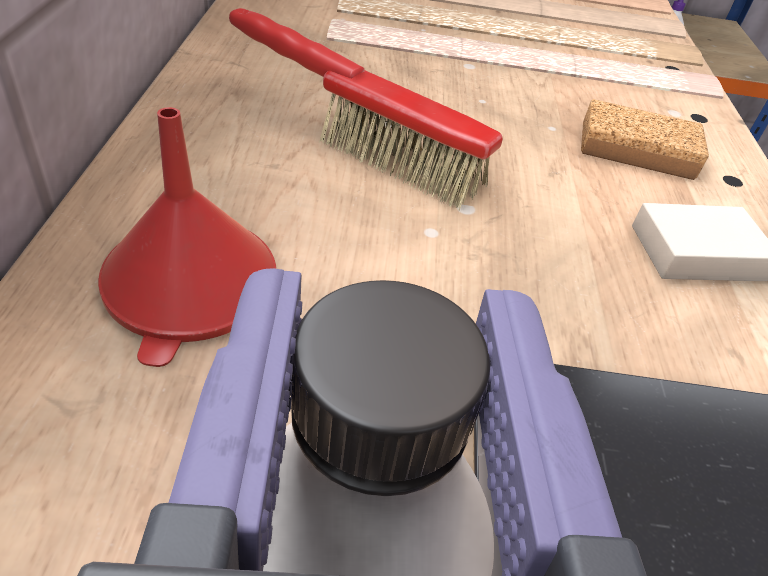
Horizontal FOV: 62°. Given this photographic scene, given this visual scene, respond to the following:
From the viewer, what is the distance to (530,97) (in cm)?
68.4

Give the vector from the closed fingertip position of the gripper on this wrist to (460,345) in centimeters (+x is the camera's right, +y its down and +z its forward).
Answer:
(1.3, 0.6, -1.4)

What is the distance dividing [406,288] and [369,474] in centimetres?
3.6

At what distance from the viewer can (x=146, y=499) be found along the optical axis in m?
0.321

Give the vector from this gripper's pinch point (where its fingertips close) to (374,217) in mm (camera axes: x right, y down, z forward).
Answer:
(-9, -60, 375)

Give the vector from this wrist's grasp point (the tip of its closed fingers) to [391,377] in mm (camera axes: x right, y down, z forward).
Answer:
(0, 11, -21)

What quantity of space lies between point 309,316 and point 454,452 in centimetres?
3.6

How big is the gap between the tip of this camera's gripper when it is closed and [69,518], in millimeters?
260

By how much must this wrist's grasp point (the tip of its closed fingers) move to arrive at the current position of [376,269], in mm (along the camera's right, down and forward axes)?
(-7, -18, 332)

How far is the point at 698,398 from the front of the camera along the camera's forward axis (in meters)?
0.386

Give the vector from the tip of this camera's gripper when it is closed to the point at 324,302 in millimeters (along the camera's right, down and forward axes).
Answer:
(-12, -2, -10)

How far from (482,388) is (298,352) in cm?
3.2

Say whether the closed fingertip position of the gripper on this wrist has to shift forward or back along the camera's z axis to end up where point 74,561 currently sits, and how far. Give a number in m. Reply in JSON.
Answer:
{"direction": "forward", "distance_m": 0.166}

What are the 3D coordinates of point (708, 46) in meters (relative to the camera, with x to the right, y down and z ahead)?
(0.923, -0.687, 1.816)

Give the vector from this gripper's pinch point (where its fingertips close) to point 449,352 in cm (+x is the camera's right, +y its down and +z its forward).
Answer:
(1.1, 0.7, -1.5)

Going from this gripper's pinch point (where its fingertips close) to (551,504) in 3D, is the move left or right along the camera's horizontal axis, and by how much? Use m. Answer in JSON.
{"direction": "right", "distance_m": 0.022}

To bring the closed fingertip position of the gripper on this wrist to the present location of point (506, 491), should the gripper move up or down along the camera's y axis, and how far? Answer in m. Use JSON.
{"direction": "down", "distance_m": 0.027}

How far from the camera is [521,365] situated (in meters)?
0.109

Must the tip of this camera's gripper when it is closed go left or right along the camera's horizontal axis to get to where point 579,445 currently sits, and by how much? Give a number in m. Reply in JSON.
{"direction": "right", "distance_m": 0.028}

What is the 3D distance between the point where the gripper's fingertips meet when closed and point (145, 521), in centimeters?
24.4
